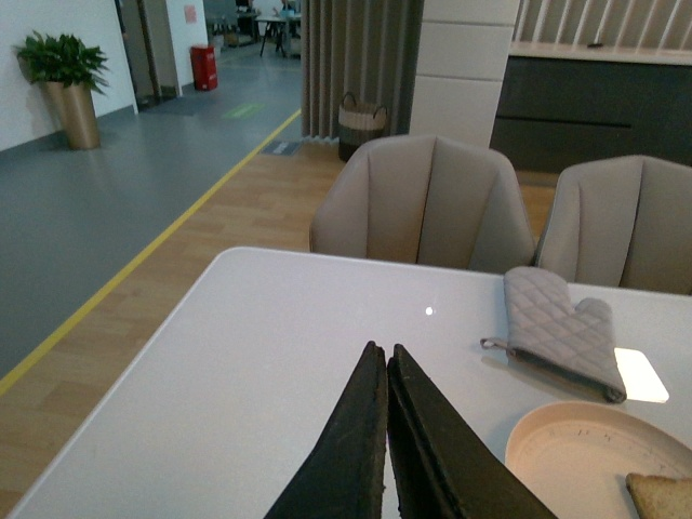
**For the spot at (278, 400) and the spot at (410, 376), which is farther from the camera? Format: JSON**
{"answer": "spot at (278, 400)"}

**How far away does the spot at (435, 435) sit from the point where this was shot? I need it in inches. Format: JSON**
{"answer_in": 2.7}

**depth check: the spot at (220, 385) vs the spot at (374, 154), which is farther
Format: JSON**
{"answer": "spot at (374, 154)"}

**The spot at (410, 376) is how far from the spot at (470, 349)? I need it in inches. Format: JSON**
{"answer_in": 22.1}

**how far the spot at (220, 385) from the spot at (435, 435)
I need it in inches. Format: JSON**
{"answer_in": 20.5}

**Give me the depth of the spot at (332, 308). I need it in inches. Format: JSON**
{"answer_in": 27.3}

